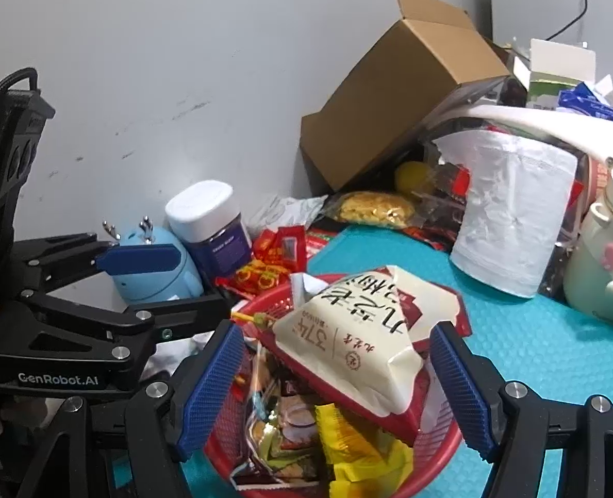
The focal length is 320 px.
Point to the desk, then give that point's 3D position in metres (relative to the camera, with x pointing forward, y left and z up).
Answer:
(576, 371), at (0.169, -0.209, -0.101)

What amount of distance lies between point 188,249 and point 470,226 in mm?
274

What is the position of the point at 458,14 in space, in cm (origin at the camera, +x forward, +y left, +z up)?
(31.4, -20.2, 32.6)

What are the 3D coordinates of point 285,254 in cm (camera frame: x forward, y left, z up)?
(31.0, 2.0, -0.5)

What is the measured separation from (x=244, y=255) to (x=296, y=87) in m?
0.23

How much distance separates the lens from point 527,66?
359mm

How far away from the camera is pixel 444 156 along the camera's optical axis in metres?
0.29

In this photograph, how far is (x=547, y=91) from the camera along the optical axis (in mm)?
331

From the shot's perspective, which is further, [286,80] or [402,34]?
[286,80]

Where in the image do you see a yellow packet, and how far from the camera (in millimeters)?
[363, 471], 117 millimeters

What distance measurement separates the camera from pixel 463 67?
250 mm

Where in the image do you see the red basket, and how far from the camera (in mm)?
[435,442], 146 mm

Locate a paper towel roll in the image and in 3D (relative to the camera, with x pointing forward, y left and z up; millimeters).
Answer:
[510,218], at (218, -165, 24)

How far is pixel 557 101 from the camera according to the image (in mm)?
320

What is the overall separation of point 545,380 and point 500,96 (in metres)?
0.42

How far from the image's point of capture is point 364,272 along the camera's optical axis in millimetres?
156

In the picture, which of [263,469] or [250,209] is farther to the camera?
[250,209]

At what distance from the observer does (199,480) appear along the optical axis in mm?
187

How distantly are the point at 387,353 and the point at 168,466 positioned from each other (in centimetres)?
8.4

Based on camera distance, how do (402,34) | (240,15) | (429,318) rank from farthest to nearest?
(240,15)
(402,34)
(429,318)

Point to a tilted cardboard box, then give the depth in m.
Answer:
(395, 94), 0.282 m

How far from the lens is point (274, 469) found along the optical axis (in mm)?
150
